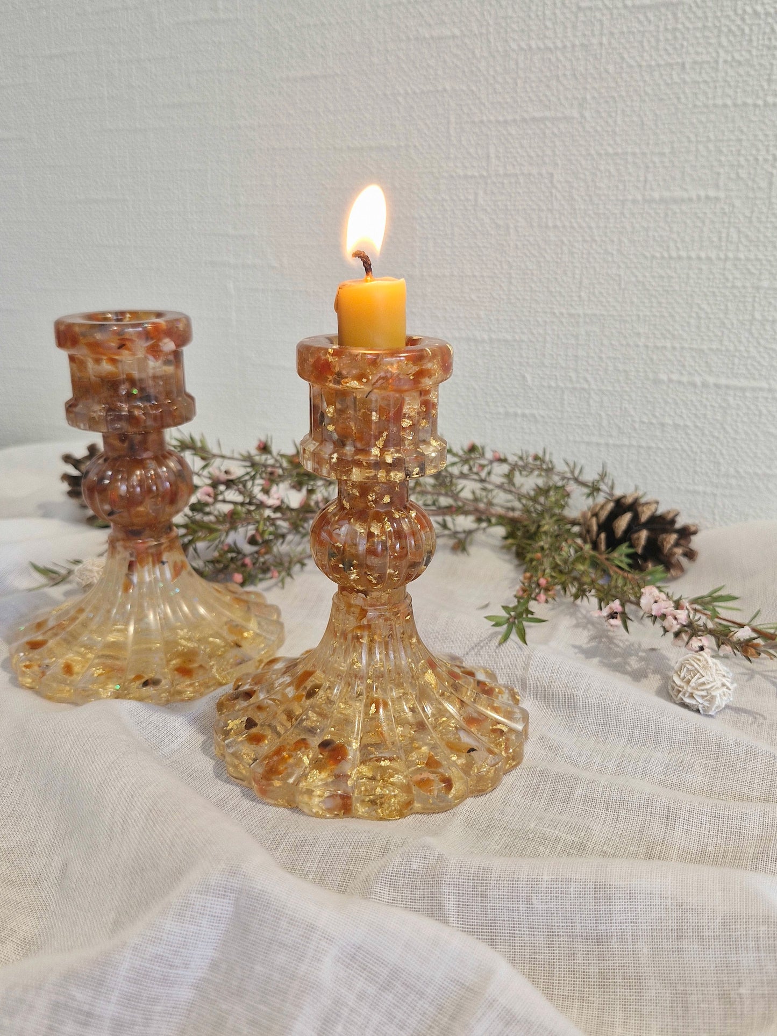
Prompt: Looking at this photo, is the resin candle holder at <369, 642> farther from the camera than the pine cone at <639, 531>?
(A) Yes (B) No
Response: (B) No

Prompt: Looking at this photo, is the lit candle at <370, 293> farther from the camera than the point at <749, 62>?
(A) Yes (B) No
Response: (B) No

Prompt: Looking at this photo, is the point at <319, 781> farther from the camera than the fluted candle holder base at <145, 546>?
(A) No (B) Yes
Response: (A) No

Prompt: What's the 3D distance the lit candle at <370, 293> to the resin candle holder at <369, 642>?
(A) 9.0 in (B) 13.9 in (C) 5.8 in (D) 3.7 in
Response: (D) 3.7 in

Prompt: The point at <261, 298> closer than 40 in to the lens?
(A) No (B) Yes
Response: (B) Yes

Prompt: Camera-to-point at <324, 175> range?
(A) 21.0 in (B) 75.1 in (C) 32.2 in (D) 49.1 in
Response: (A) 21.0 in

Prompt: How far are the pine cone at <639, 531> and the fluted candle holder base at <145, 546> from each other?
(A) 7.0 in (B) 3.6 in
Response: (A) 7.0 in

